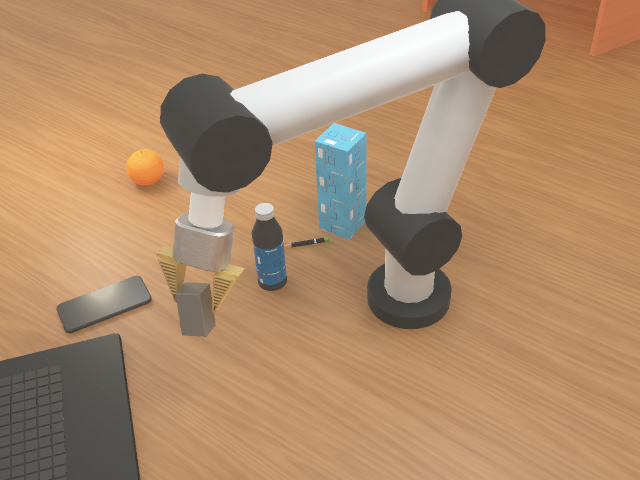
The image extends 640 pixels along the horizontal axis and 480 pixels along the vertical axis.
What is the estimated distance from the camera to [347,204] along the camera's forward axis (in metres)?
1.360

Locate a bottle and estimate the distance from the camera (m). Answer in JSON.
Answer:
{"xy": [268, 249], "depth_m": 1.259}

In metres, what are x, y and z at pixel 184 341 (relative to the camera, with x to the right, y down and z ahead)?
(-0.222, 0.166, 1.244)

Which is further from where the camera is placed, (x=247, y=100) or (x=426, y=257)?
(x=426, y=257)

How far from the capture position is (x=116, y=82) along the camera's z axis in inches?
74.58

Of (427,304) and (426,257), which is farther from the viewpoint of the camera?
(427,304)

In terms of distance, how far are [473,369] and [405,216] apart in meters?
0.263

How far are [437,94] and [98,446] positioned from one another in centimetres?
69.0

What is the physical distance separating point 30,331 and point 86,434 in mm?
261

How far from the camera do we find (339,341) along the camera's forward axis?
1.231 meters

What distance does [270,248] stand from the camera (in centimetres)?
125.8

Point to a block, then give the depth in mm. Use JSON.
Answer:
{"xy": [195, 309], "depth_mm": 1047}

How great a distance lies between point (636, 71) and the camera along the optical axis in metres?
1.830

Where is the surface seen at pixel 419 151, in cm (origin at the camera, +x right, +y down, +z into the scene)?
(14.3, -12.7, 109.4)

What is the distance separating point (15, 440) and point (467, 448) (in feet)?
2.125

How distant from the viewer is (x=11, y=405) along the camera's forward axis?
1.147 m

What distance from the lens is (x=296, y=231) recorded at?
4.723 feet

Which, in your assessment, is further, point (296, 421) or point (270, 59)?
point (270, 59)

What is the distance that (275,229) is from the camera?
1248 mm
